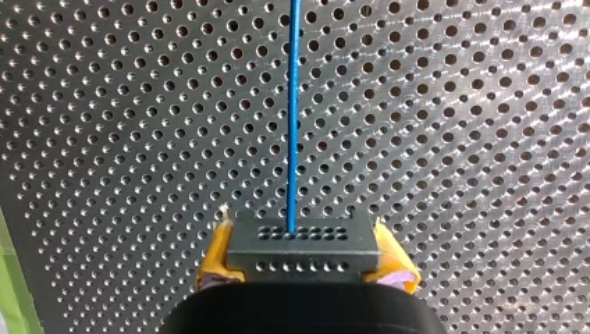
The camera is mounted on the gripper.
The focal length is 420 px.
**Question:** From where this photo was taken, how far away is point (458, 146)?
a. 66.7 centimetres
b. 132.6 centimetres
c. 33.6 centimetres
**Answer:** c

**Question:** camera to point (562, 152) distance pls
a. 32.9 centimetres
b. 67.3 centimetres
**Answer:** a

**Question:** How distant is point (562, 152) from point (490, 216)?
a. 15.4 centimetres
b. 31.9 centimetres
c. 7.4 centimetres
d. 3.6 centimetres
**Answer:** c

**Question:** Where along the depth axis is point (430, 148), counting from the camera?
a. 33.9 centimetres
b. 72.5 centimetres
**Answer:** a

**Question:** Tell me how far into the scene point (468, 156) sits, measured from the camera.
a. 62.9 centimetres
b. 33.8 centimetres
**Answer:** b

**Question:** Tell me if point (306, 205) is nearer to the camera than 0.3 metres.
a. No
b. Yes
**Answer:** a

